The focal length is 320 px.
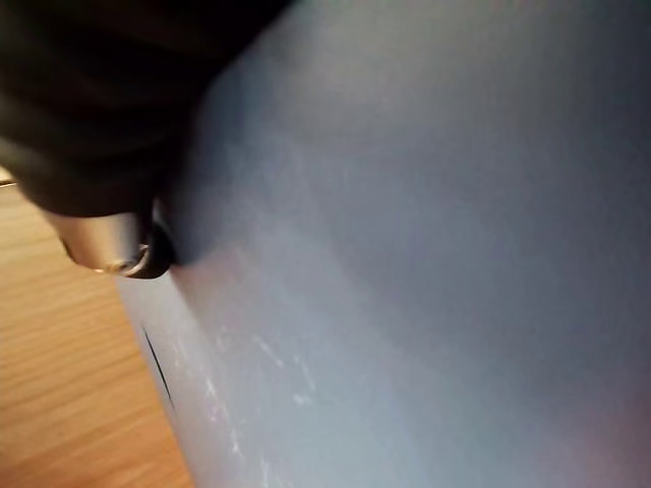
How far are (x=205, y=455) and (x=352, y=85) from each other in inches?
7.99

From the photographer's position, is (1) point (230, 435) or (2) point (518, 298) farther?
(1) point (230, 435)

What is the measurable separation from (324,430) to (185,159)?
0.068 meters

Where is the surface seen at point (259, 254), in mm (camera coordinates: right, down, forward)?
(-10, -1, 65)

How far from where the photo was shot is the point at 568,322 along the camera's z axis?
2.9 cm

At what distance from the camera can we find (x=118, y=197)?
0.240 feet

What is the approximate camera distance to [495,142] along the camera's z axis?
0.029m

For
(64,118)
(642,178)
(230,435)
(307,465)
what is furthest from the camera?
(230,435)

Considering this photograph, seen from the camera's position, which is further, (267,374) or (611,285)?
(267,374)

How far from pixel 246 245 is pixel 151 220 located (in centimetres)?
3.7

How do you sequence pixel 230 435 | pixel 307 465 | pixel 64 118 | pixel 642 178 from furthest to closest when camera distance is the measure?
pixel 230 435, pixel 307 465, pixel 64 118, pixel 642 178

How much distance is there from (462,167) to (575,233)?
0.011 meters

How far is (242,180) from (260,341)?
0.038 metres

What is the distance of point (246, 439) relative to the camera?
0.111m

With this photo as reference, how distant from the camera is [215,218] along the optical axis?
0.075 m

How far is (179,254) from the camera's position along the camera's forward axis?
4.03 inches

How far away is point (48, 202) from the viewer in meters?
0.069

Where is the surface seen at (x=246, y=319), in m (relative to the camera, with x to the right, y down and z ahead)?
(-0.016, 0.015, 0.080)

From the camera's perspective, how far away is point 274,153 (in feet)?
0.169

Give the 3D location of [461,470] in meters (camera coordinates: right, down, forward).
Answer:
(0.021, 0.029, 0.045)

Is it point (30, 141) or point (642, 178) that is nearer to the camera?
point (642, 178)

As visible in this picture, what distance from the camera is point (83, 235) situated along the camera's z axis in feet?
0.258
